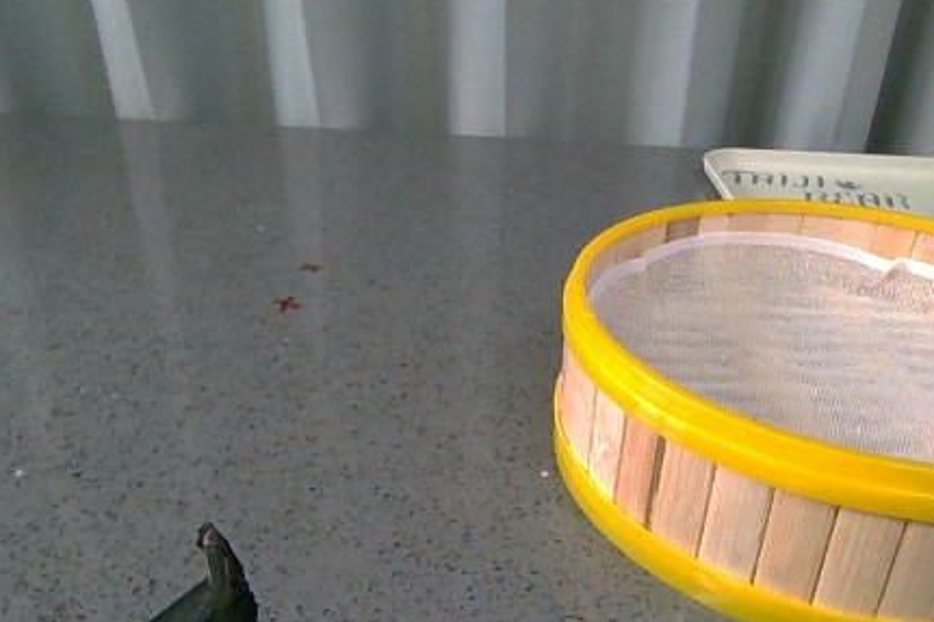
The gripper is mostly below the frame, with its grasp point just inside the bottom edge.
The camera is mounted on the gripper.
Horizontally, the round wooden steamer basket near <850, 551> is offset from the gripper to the right.
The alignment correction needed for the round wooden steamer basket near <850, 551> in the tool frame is 8cm to the right and 8cm down.
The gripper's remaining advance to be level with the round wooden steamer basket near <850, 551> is 11cm.
